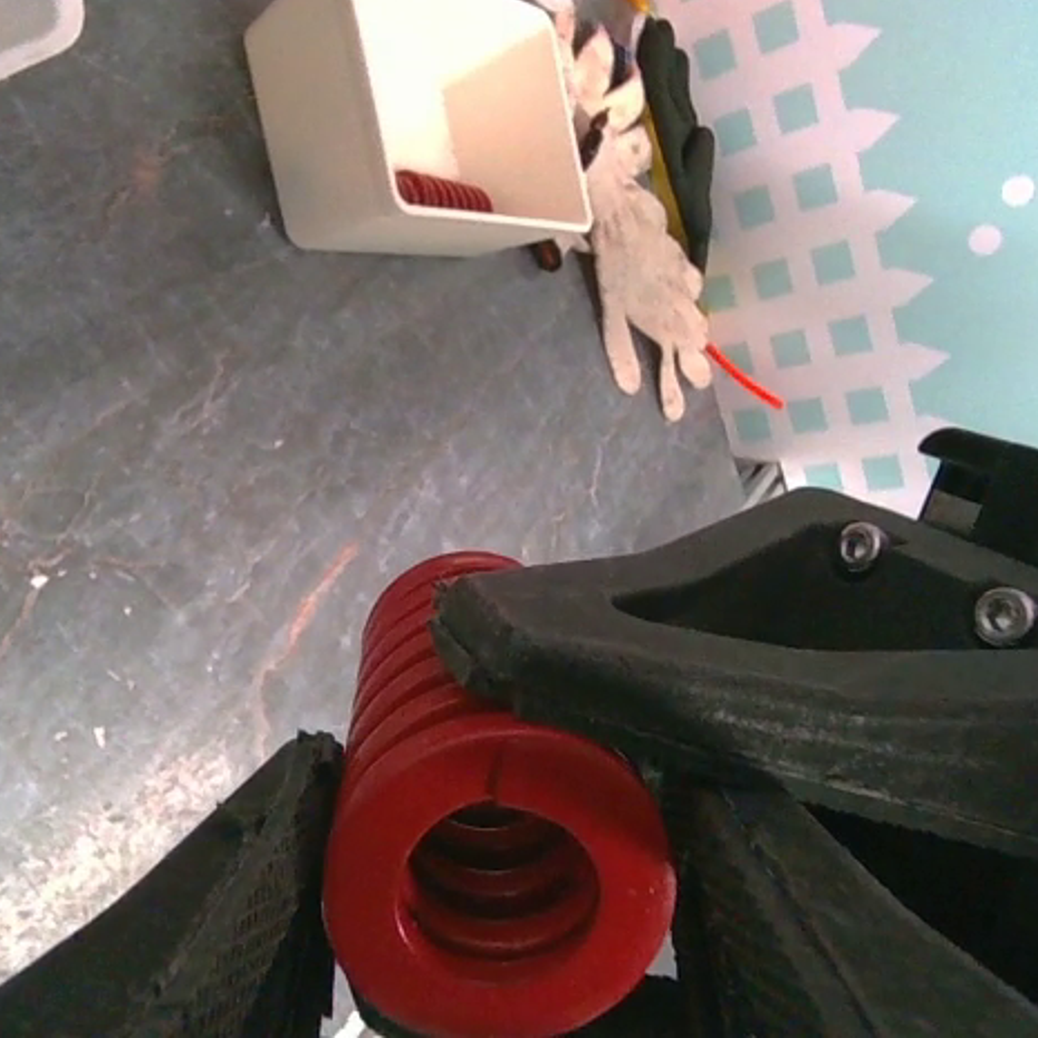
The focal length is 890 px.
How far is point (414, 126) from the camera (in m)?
0.448
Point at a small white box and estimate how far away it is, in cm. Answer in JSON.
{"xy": [449, 88], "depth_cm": 46.5}
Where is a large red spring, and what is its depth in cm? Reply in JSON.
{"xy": [498, 880], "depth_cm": 9.0}
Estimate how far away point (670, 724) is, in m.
0.080
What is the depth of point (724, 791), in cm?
8.3
